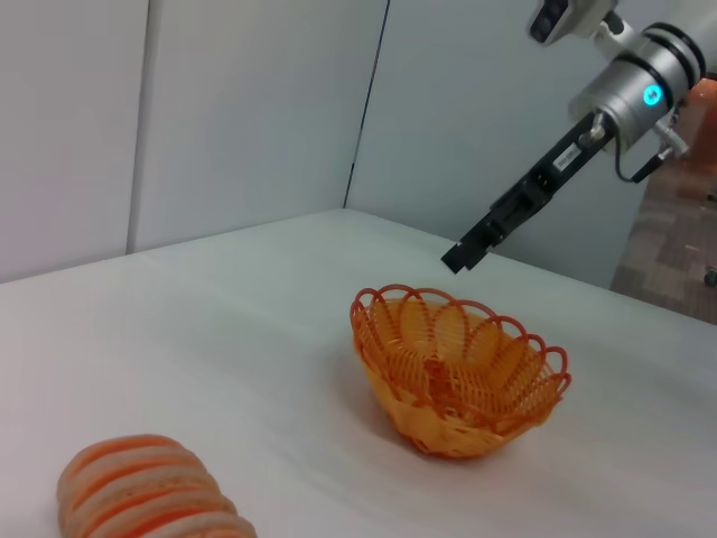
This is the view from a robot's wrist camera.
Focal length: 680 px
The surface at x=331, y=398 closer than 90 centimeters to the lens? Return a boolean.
true

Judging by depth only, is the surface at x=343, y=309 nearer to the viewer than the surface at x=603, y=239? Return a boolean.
true

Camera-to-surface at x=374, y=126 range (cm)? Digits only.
89.4

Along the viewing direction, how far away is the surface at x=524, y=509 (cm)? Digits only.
35.8

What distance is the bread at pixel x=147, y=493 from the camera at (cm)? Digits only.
25.0

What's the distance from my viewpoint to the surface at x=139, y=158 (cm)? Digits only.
56.4

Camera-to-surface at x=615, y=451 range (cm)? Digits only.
43.8

